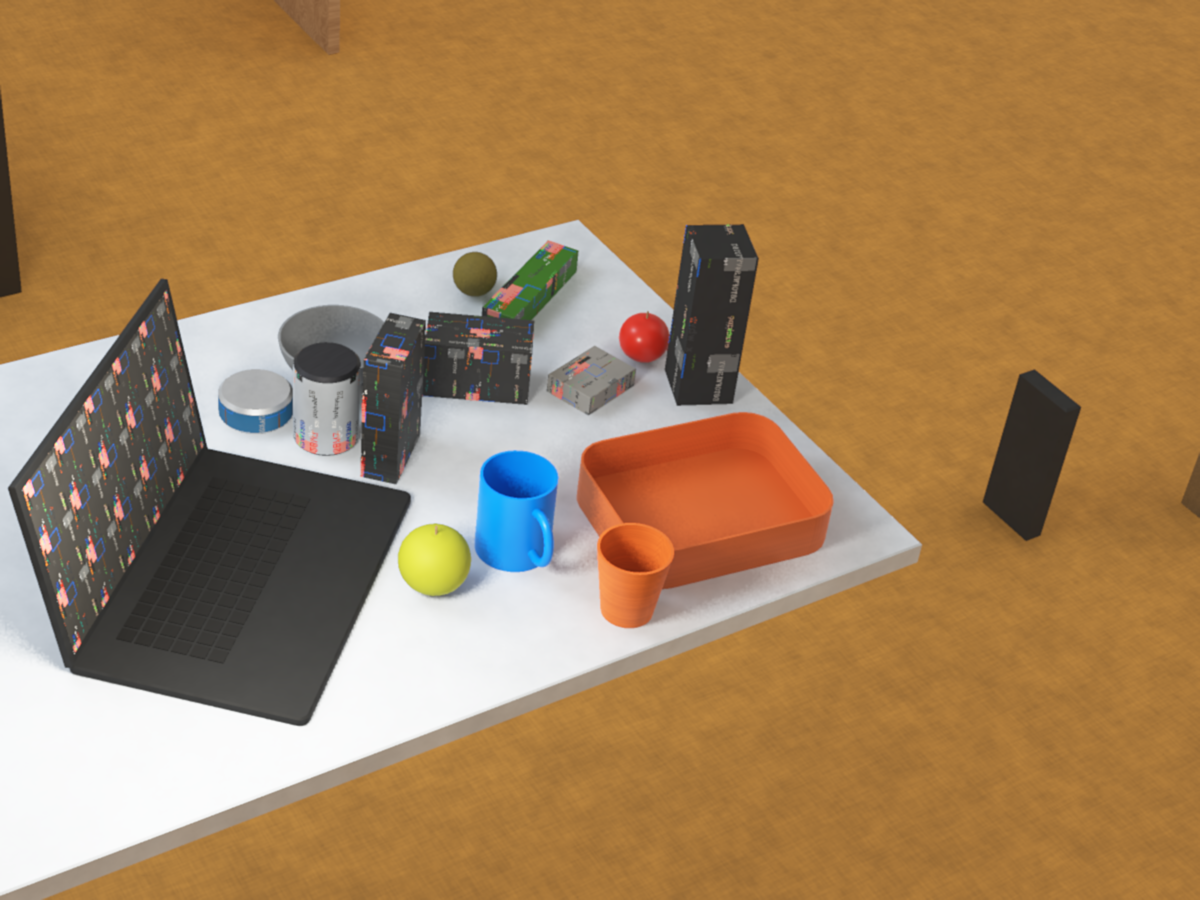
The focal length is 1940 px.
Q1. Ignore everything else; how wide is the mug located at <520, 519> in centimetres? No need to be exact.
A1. 8 centimeters

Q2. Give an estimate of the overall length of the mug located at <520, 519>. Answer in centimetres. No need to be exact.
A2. 13 centimeters

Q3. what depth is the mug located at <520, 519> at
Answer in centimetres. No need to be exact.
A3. 202 centimeters

